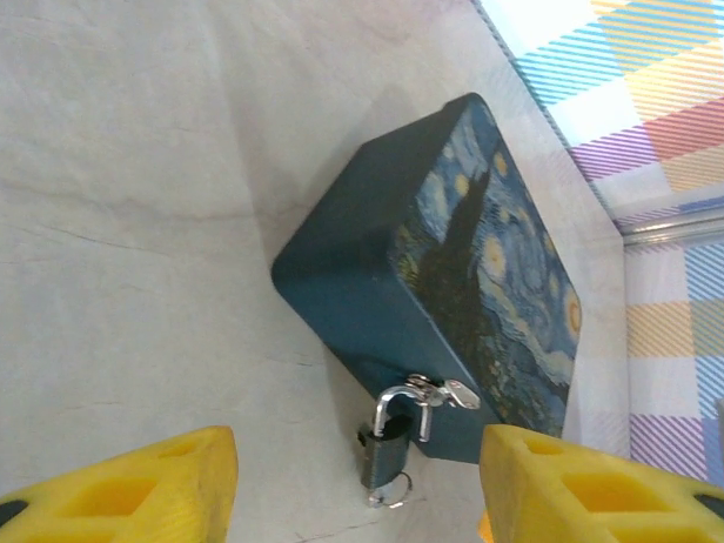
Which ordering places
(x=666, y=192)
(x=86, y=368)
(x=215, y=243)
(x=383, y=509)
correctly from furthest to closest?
(x=666, y=192), (x=383, y=509), (x=215, y=243), (x=86, y=368)

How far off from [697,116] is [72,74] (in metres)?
0.65

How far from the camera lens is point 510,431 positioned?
85 mm

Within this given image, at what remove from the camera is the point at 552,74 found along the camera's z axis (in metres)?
0.52

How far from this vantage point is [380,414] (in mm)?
227

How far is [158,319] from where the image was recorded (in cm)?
17.4

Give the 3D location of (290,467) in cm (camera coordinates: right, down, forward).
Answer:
(-3.3, 9.0, 21.0)

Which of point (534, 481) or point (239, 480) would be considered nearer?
point (534, 481)

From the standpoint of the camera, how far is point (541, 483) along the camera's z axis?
6.7 cm

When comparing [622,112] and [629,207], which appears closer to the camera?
[622,112]

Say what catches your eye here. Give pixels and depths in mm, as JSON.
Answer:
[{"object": "blue painted tin", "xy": [455, 275], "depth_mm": 196}]

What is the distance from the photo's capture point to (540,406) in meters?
0.24

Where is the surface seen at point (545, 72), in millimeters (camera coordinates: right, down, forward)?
(207, -224, 521)

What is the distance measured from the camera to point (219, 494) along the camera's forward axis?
3.22 inches

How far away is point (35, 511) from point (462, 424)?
198 mm

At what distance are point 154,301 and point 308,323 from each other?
77 millimetres

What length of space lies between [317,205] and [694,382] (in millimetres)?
681

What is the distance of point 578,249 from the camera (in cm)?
57.1
